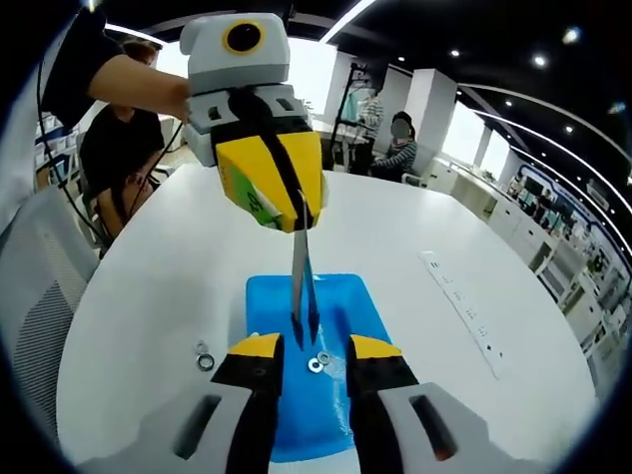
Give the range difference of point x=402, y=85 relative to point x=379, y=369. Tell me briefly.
It's 3.304 metres deeper.
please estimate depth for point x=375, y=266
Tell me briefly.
Around 0.330 metres.
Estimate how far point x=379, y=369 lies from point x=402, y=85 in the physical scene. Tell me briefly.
roughly 5.035 metres
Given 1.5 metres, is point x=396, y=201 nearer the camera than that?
yes
